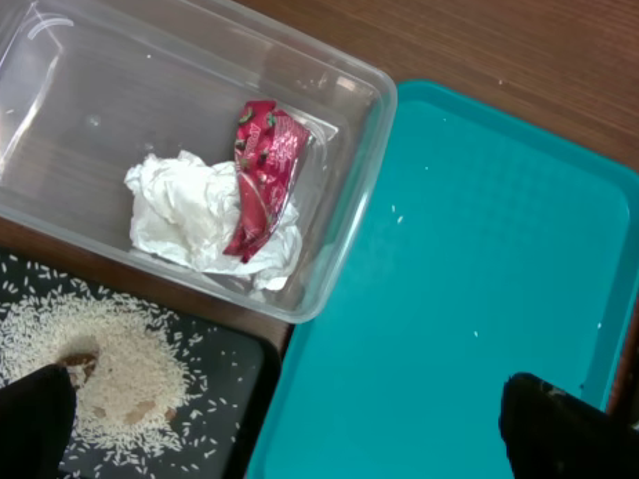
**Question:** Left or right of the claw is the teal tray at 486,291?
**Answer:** Right

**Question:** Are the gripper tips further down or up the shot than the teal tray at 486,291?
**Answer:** Down

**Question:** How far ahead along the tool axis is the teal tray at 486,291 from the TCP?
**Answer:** 28.1 cm

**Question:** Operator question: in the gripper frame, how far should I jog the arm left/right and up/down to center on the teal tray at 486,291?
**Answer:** Right by 18.4 cm, down by 16.3 cm

